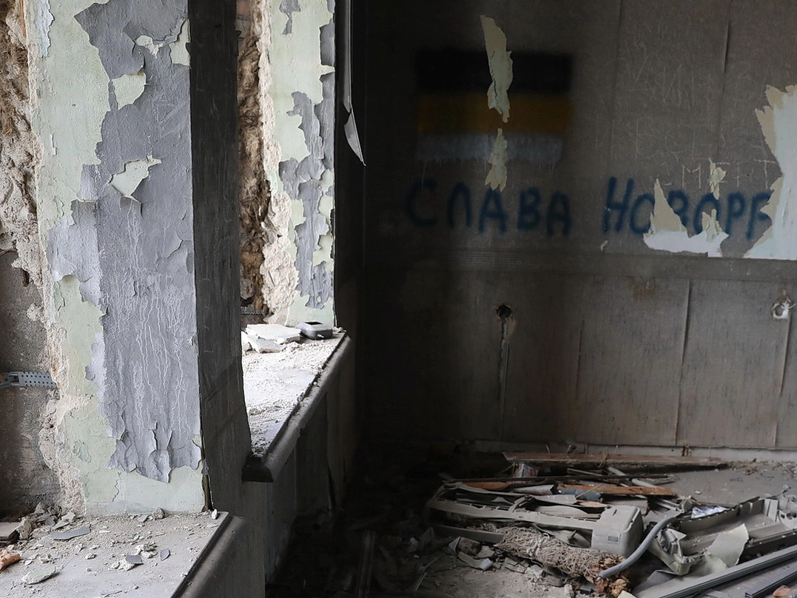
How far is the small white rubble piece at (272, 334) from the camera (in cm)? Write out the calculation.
Opposite edges: (246, 327), (301, 338)
True span ≈ 24.2 cm
Span in the image = √((301 − 246)² + (338 − 327)²) = 56 px
Focal length ≈ 770 px
Depth = focal length × true span ÷ span in the image = 770 × 24.2 ÷ 56 = 332.8 cm
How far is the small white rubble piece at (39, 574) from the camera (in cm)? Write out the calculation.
Opposite edges: (21, 581), (56, 568)
True span ≈ 7.0 cm
Span in the image = √((56 − 21)² + (581 − 568)²) = 37 px
Depth = focal length × true span ÷ span in the image = 770 × 7.0 ÷ 37 = 145.7 cm
